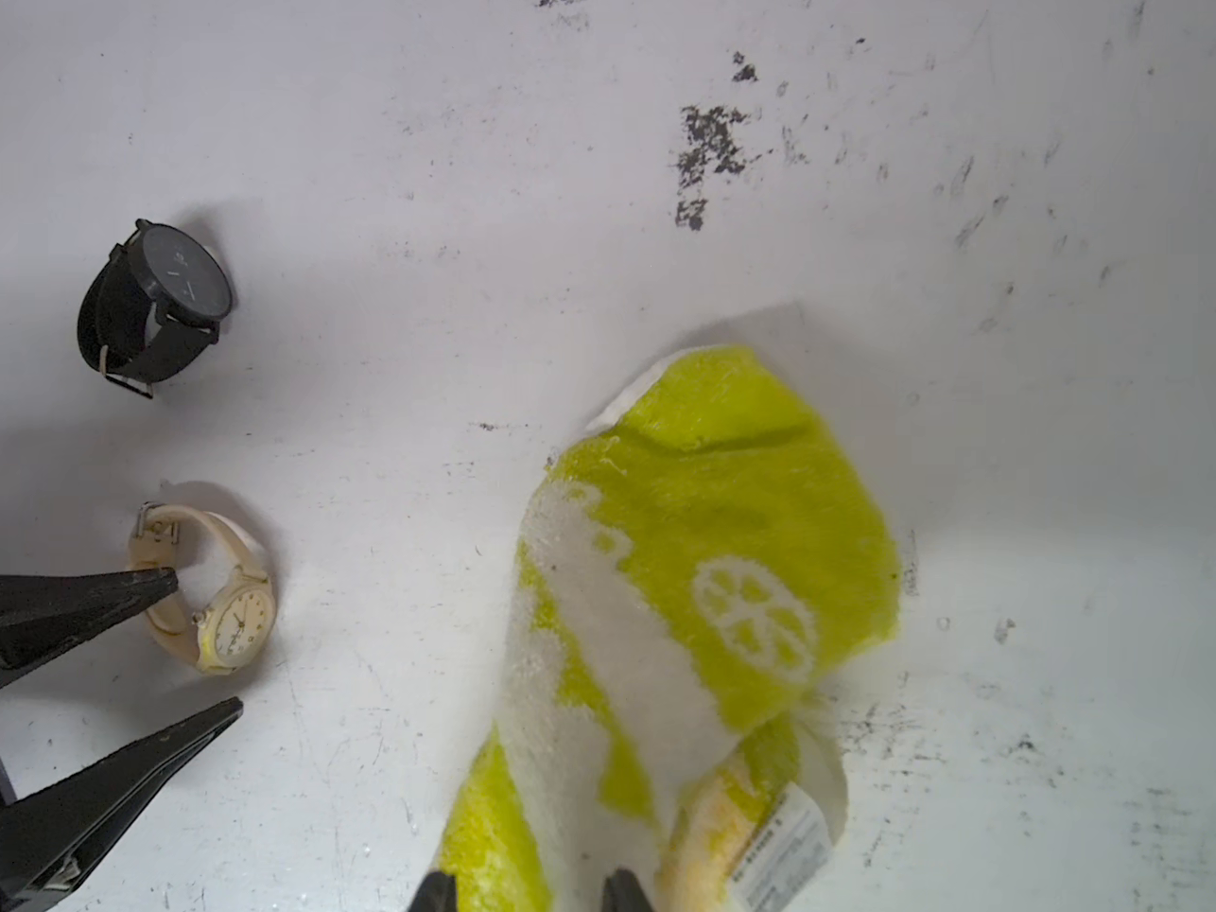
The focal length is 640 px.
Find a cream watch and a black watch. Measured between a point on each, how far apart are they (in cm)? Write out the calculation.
Cream watch: at (220, 637), depth: about 24.0 cm
Black watch: at (145, 282), depth: about 24.5 cm
Difference across the image: about 13.0 cm
Depth difference = 24.5 - 24.0 = 0.5 cm
Total distance = sqrt(difference across the image^2 + depth difference^2) = sqrt(13.0^2 + 0.5^2) = 13.0 cm
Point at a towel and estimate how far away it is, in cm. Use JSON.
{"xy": [705, 629], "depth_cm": 15.4}
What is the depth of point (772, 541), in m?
0.168
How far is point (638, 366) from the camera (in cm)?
24.3
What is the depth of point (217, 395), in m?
0.278
